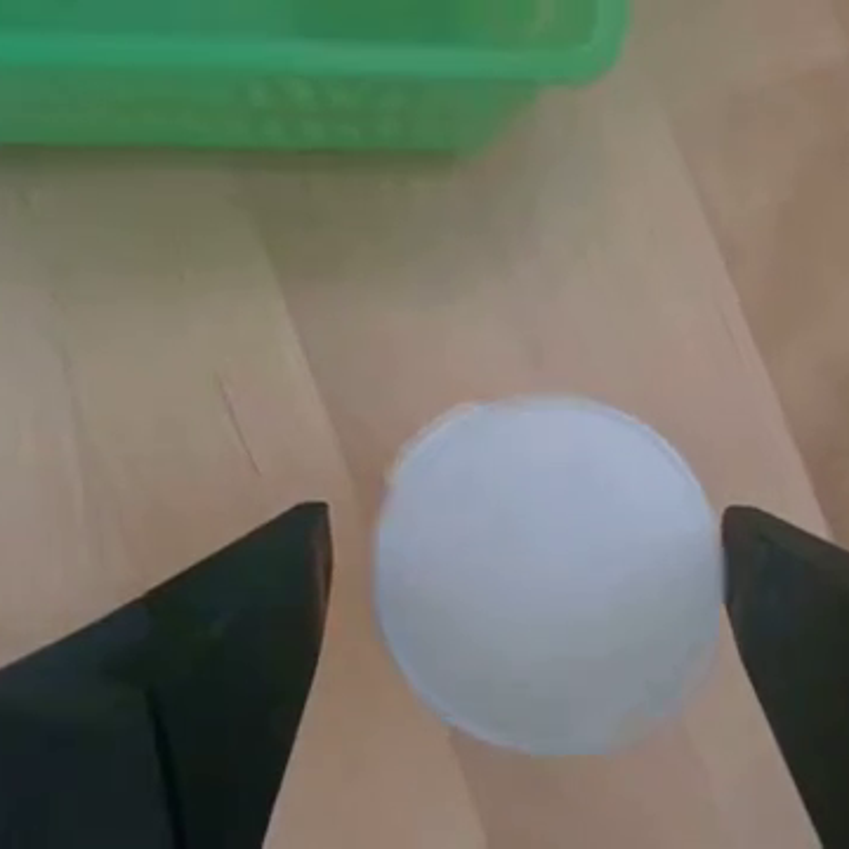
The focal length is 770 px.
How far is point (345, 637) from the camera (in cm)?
15.4
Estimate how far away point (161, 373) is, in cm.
15.5
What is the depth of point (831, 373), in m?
0.17
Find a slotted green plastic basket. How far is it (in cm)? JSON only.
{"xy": [279, 74], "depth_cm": 10.8}
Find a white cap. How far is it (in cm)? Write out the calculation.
Pixel: (545, 529)
Edge pixels: (549, 397), (549, 753)
Size in pixels = 753 - 397 = 356 px
Real size ≈ 4.4 cm
Depth = focal length · real size / size in pixels = 770 · 4.4 / 356 = 9.5 cm
